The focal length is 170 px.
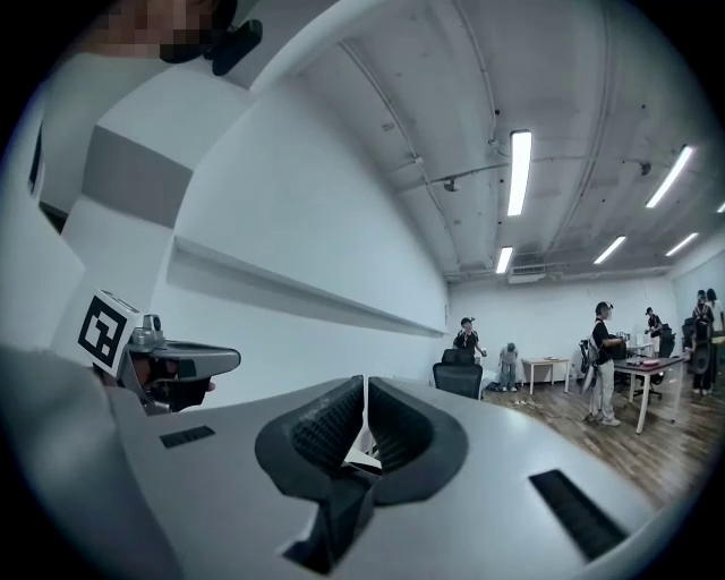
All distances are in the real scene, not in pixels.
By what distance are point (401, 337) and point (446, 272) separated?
3391mm

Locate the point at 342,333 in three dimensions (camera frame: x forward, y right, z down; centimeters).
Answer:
(130.6, -16.6, 32.6)

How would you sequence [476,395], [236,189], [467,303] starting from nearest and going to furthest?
[236,189], [476,395], [467,303]

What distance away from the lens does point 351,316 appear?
4.626 ft

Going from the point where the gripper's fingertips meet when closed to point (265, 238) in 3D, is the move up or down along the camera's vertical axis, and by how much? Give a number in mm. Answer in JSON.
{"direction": "up", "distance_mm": 300}

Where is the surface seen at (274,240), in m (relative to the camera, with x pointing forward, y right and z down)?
(0.749, -0.428, -0.245)

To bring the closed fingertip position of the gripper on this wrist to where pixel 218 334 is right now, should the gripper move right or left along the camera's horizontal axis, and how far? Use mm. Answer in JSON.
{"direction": "left", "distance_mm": 634}

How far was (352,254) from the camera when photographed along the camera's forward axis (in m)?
1.266

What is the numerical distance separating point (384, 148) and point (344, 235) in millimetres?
1340

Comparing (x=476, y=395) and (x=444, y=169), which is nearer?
(x=476, y=395)

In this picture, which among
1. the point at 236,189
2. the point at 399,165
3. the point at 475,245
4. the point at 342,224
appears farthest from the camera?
the point at 475,245

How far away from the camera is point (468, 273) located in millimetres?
4713

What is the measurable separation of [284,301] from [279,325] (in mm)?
137

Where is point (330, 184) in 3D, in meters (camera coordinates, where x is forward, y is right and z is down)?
(1.116, -0.246, -0.785)

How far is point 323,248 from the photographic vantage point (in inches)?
40.11

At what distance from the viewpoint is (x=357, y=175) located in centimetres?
142.5

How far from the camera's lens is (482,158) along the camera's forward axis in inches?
64.19

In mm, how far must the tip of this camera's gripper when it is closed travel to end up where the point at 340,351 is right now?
1241

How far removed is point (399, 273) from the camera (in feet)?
6.535

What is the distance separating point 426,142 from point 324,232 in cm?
182.1

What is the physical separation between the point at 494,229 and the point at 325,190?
362.2cm

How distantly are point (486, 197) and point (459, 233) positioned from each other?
1.093m

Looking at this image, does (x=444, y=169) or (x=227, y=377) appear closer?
(x=227, y=377)

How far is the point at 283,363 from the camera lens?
869 millimetres

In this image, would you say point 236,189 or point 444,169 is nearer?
point 236,189

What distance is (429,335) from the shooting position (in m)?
3.710

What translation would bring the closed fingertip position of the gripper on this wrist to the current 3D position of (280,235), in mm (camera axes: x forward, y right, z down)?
(671, -407, -334)
